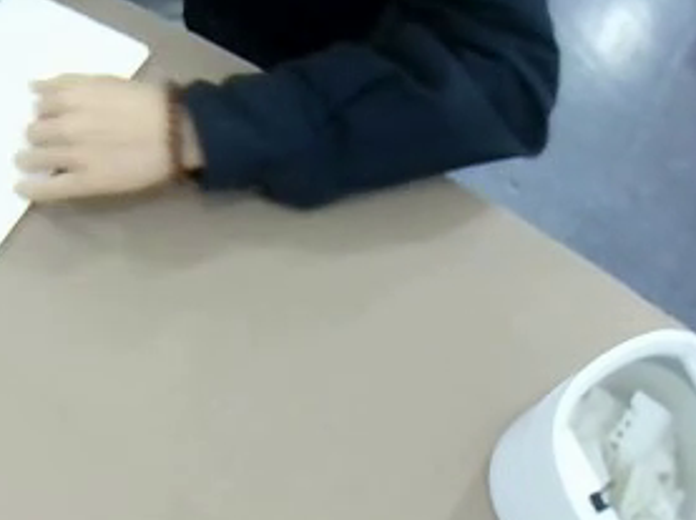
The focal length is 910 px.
- The table at <74, 420> from pixel <1, 18>, distance (m)?
- 0.336 m.
- what is distance of the table at <74, 420> to the camera
[m]
- 0.571 m.
- Tell me: pixel <239, 370> or pixel <260, 59>, which is nearer the camera?
- Pixel <239, 370>.
- How far off is pixel <596, 46> from pixel <657, 182> (m)?
- 0.324 m.
- How far away from the viewer does pixel <1, 18> sit (m)?
- 0.682 m.
- Nearer to camera: pixel <501, 315>, or pixel <596, 46>?
- Pixel <501, 315>.
